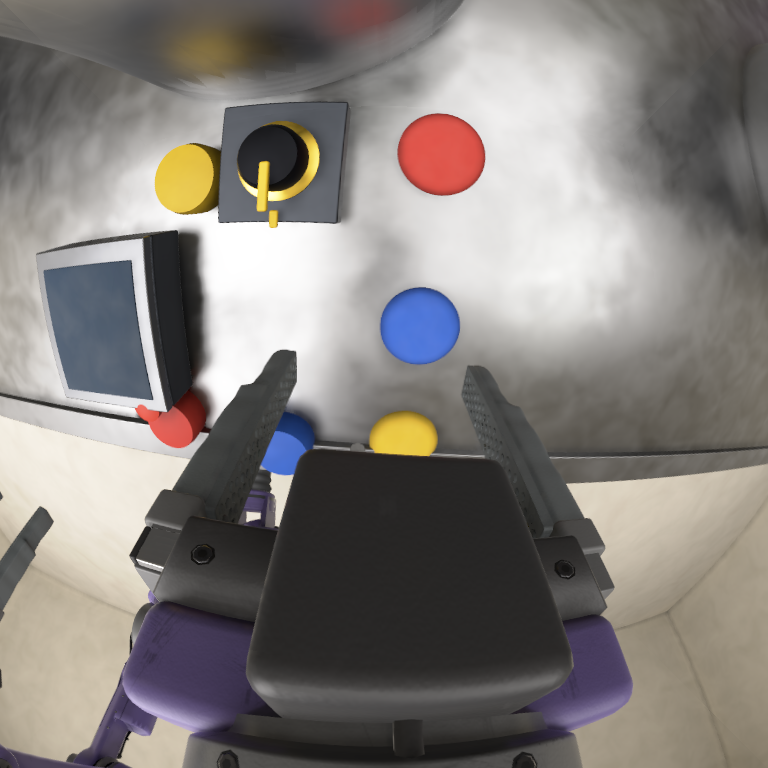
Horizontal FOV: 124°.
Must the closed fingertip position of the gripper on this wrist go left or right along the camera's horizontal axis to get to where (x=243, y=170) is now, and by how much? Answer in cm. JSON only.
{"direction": "left", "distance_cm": 10.6}

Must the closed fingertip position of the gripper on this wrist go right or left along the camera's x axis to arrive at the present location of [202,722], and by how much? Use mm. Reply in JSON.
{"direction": "left", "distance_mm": 23}

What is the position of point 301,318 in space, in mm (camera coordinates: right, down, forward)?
(-83, -66, 345)

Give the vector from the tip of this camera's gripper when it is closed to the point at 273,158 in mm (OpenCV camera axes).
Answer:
(-81, -163, 49)

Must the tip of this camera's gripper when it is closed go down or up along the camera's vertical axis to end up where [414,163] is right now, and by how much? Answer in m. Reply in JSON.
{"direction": "up", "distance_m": 0.185}

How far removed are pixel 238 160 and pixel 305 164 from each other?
5.4 centimetres

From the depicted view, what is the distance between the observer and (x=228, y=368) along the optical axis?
1.213ft

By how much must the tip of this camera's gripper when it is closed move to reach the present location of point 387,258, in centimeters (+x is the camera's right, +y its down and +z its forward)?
(0.5, -11.3, 15.0)

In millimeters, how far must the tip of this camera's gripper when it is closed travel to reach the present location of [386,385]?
213

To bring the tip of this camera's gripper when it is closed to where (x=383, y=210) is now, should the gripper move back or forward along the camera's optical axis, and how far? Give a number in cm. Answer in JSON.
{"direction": "forward", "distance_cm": 12.8}

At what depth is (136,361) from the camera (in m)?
0.292

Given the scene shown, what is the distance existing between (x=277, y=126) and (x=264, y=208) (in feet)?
0.222

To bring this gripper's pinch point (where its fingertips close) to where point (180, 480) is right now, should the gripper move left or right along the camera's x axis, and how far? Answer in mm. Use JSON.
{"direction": "left", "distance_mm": 52}

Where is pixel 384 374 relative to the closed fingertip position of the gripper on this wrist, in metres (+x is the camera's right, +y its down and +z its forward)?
(0.002, -0.005, 0.207)

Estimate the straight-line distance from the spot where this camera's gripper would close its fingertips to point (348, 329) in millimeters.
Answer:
192

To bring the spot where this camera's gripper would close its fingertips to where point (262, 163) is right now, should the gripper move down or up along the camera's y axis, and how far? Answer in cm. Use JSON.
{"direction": "up", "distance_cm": 15.8}

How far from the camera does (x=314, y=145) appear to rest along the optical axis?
23.9cm

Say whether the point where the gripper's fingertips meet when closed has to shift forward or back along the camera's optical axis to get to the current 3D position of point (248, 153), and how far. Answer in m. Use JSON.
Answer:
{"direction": "forward", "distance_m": 0.046}

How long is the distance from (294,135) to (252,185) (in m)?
0.051

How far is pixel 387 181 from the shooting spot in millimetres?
284
